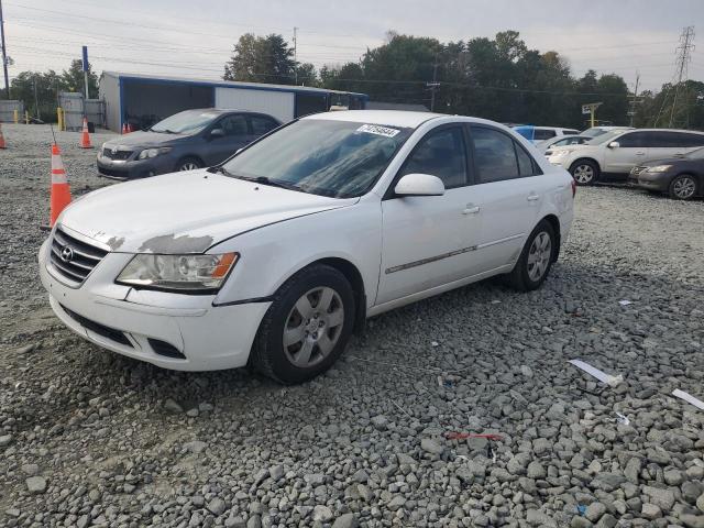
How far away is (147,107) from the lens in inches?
1667

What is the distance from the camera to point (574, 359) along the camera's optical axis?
13.8 ft

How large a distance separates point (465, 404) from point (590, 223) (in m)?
7.16

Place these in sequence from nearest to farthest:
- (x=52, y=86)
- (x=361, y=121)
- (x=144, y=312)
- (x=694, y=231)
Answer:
(x=144, y=312), (x=361, y=121), (x=694, y=231), (x=52, y=86)

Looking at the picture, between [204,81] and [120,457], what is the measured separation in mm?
39186

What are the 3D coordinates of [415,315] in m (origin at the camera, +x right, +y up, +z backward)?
(0.51, -0.42, -4.81)

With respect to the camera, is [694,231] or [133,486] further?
[694,231]

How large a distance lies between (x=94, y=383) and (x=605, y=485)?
9.10ft

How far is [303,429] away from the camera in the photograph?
3.10 meters

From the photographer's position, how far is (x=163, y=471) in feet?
8.96

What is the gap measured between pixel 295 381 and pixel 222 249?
0.92 metres

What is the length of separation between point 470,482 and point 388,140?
2427mm

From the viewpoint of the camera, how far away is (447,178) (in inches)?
175

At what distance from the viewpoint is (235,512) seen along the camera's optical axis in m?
2.51

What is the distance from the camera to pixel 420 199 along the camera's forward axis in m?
4.09

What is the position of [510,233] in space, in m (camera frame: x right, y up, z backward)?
(1.36, 0.26, -5.07)

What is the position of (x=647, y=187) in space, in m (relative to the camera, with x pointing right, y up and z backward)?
(7.05, 1.82, -14.12)

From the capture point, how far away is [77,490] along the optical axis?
2572 mm

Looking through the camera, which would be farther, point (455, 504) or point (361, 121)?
point (361, 121)

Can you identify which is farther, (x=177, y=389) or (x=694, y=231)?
(x=694, y=231)

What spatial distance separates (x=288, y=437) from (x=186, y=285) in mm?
937

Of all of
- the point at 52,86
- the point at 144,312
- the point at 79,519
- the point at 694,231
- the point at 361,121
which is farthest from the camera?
the point at 52,86

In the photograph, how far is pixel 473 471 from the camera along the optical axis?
287 centimetres
